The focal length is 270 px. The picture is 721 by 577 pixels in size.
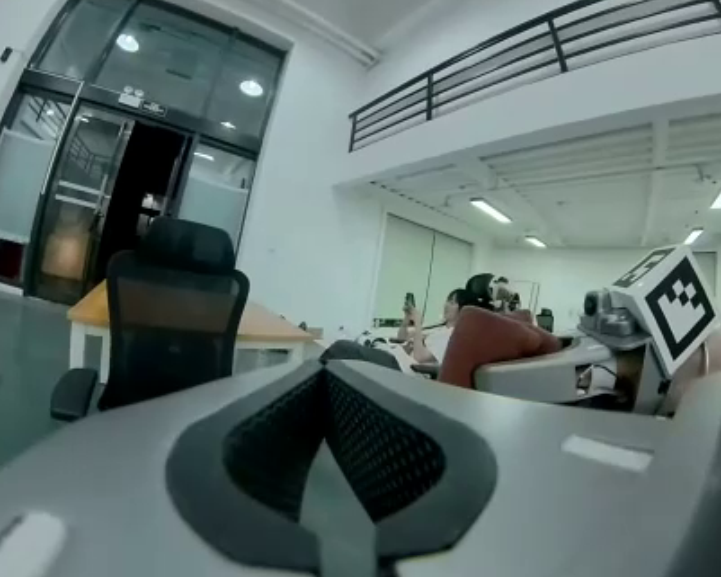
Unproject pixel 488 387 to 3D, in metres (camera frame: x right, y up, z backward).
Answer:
(0.099, -0.079, -0.209)

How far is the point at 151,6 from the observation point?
1.83 metres

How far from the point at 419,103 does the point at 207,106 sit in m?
2.81

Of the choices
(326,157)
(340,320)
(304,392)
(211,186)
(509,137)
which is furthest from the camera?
(340,320)

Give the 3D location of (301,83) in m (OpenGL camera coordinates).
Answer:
(-0.824, 3.025, -3.253)

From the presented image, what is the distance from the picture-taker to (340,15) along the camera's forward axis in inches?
115.99

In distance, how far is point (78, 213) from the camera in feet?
6.71

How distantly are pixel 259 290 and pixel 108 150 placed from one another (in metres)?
2.59

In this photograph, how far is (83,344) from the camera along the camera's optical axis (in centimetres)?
65.9

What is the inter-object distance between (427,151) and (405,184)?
5.055ft

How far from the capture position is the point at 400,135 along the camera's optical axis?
2.90 meters

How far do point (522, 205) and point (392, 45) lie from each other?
11.108ft

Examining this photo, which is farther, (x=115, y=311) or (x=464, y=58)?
(x=464, y=58)

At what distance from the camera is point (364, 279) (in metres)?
4.44

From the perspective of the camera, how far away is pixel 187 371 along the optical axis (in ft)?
2.70

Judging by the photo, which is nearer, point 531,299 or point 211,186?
point 211,186

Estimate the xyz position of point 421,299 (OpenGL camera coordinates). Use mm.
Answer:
(1240, -233, -5619)

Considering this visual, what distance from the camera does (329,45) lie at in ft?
11.15

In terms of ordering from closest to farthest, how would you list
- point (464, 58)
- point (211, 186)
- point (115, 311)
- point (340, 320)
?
point (115, 311)
point (464, 58)
point (211, 186)
point (340, 320)

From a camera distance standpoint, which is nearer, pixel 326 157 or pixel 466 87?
pixel 466 87

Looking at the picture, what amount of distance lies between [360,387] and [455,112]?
297.3 centimetres

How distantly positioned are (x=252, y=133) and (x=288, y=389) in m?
4.10

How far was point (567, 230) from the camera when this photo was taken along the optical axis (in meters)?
4.88
